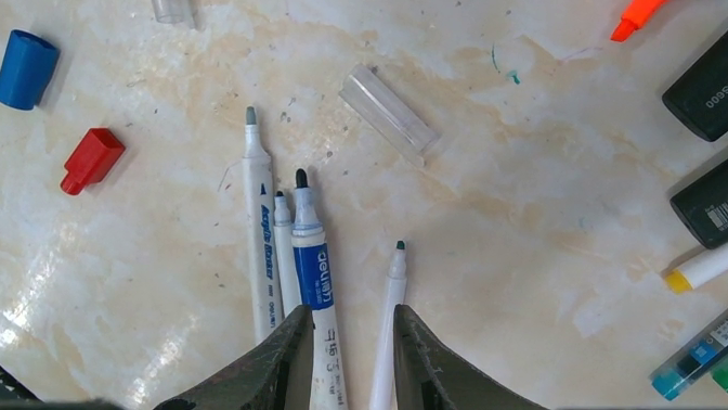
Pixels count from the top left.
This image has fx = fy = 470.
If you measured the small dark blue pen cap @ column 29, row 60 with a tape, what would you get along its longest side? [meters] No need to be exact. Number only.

0.03

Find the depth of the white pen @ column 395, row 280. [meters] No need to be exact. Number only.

0.20

